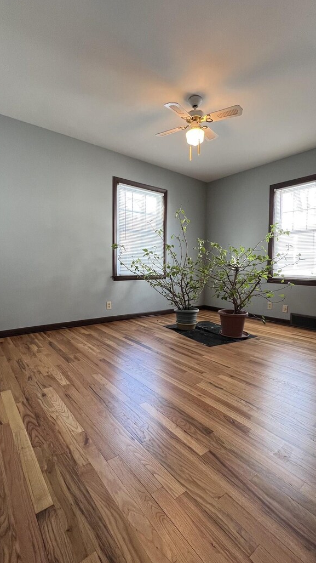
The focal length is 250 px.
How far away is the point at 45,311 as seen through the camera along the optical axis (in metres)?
3.23

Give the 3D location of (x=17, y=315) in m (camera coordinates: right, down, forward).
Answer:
(-1.70, 0.41, 3.02)

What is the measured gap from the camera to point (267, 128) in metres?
2.97

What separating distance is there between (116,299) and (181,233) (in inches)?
70.5

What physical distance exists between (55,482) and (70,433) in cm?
29

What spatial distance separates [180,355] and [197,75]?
2.52 metres

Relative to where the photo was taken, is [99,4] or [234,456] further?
[99,4]

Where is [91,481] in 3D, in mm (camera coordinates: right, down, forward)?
(-259, 781, 971)

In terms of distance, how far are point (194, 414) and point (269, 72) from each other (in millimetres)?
2745

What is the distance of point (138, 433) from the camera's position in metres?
1.25

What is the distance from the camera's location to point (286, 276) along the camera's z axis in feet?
12.7

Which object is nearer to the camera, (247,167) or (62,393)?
(62,393)

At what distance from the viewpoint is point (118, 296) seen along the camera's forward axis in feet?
12.9

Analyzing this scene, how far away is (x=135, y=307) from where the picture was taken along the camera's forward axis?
4.13m

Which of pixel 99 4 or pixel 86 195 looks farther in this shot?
pixel 86 195

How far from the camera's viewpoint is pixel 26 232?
3062 mm

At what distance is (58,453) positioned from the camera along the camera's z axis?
1123mm

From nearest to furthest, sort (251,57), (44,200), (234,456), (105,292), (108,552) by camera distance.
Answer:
(108,552) → (234,456) → (251,57) → (44,200) → (105,292)

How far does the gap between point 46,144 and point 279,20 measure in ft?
8.86

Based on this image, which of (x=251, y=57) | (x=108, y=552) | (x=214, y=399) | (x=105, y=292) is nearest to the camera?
(x=108, y=552)

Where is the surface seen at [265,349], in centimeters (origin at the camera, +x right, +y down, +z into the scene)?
(113, 71, 258)

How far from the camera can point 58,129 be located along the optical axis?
3.16 metres

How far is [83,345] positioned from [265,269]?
87.4 inches
